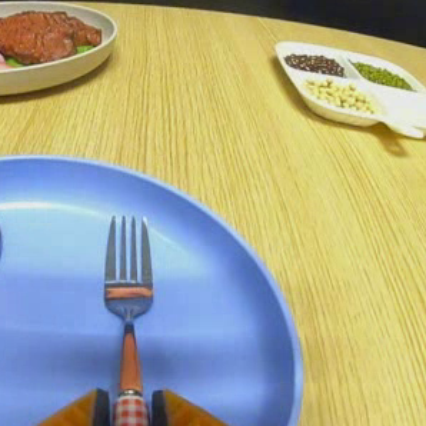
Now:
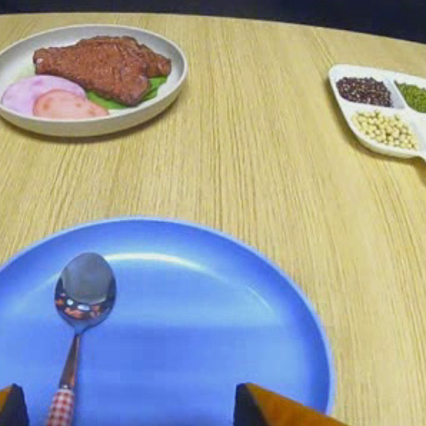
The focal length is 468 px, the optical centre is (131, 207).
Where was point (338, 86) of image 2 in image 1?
[285, 60]
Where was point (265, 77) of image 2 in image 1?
[205, 51]
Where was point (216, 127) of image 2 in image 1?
[145, 92]
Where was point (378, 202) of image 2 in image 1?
[336, 167]
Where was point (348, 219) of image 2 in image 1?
[301, 180]
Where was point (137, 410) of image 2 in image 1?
[11, 403]
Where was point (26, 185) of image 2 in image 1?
out of view
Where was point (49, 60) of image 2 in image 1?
out of view
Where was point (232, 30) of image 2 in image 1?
[172, 16]
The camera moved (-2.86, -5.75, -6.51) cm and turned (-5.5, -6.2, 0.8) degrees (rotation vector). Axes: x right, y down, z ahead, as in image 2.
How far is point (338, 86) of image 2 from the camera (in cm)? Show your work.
Same point in image 1: (285, 60)
Lens distortion: too large to triangulate
Depth by eye ≈ 44.3 cm
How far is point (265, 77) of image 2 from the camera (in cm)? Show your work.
Same point in image 1: (205, 51)
Lens distortion: too large to triangulate
Depth by eye ≈ 47.5 cm
